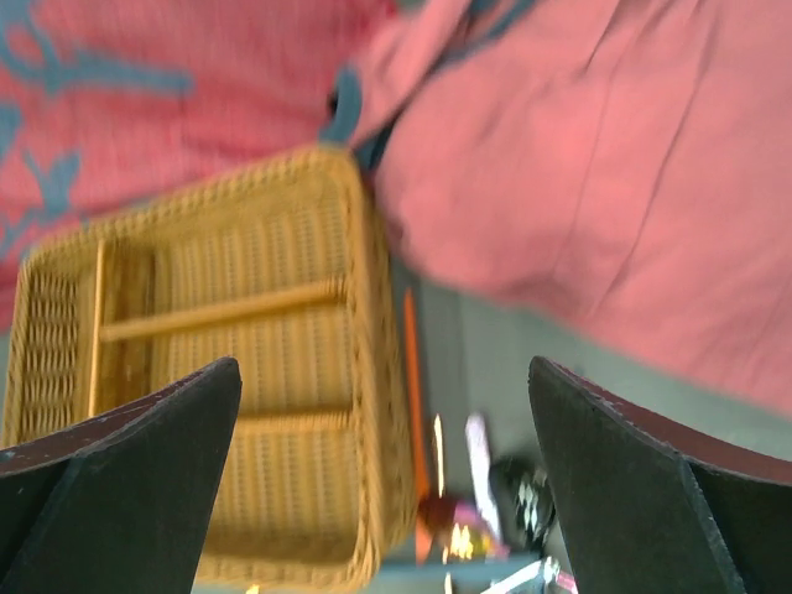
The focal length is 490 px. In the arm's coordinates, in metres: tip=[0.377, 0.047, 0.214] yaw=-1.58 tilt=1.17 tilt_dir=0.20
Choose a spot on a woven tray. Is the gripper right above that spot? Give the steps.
Woven tray: pixel (260, 265)
Going straight down, the gripper lands at: (514, 397)
Offset right in the picture ≈ -0.210 m
Offset up in the picture ≈ 0.115 m
Picture right, in the arm's axes = (cos(yaw), sin(yaw)) = (cos(-1.58), sin(-1.58)) = (-0.009, -1.000)
Picture up, in the arm's axes = (-sin(yaw), cos(yaw)) = (1.000, -0.009)
Move = offset right · picture right + offset up · picture up = -0.210 · (-0.009, -1.000) + 0.115 · (1.000, -0.009) = (0.117, 0.209) m
Goal = tip + move = (0.377, 0.047) + (0.117, 0.209) = (0.494, 0.256) m
Distance to move = √(0.117² + 0.209²) = 0.240 m
Lined up (within 0.02 m)? 0.240 ≥ 0.02, so no
